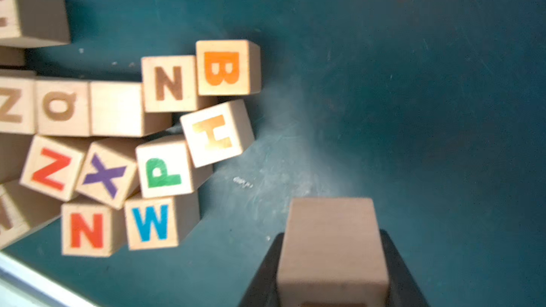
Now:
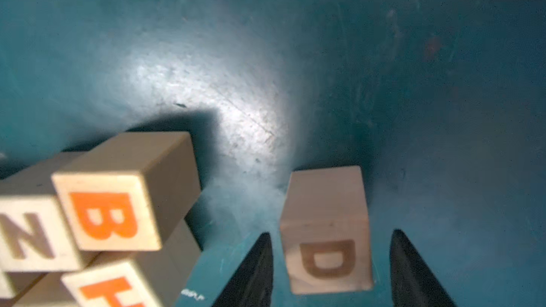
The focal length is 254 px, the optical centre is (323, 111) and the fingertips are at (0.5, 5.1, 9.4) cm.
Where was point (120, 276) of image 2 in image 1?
[220, 114]
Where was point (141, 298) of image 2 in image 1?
[229, 133]
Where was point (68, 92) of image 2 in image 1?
[191, 20]
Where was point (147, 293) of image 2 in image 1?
[233, 130]
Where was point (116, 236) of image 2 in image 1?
[224, 83]
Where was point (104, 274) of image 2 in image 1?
[210, 113]
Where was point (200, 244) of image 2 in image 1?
[254, 133]
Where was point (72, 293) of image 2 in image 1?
[185, 130]
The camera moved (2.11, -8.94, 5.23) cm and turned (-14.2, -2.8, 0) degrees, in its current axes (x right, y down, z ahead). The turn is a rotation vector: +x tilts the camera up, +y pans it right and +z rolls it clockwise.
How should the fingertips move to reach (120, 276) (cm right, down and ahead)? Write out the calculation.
Same point in image 1: (220, 114)
Lens distortion: small
With the camera's turn undone = (220, 114) rotated by (14.2, 2.8, 0) degrees = (232, 50)
Disparity in y = 50 − 276 = -226 px
Pixels from centre = 50 − 111 = -61 px
Depth = (focal length × move down − pixels from centre × move ahead) ÷ disparity = (254 × (-8.94) − (-61) × 5.23) ÷ (-226) = (-2270.76 − (-319.03)) ÷ (-226) = -1951.73 ÷ (-226) = 8.6 cm
Right of the camera ≈ -6.9 cm
Down from the camera ≈ 5.3 cm
From the fingertips = (right, down, depth) − fingertips = (-6.9, 5.3, 8.6) − (0.5, 5.1, 9.4) = (-7.4, 0.2, -0.8) cm
Is that point where the fingertips would close? no
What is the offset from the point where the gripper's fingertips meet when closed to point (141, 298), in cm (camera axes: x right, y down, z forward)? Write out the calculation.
Same point in image 1: (229, 133)
Lens distortion: small
With the camera's turn undone = (229, 133) rotated by (14.2, 2.8, 0) degrees = (242, 70)
Disparity in y = 70 − 298 = -228 px
Pixels from centre = 70 − 111 = -41 px
Depth = (focal length × move down − pixels from centre × move ahead) ÷ disparity = (254 × (-8.94) − (-41) × 5.23) ÷ (-228) = (-2270.76 − (-214.43)) ÷ (-228) = -2056.33 ÷ (-228) = 9.0 cm
Right of the camera ≈ -6.5 cm
Down from the camera ≈ 6.2 cm
From the fingertips = (right, down, depth) − fingertips = (-6.5, 6.2, 9.0) − (0.5, 5.1, 9.4) = (-7.0, 1.1, -0.4) cm
Is that point where the fingertips would close? no
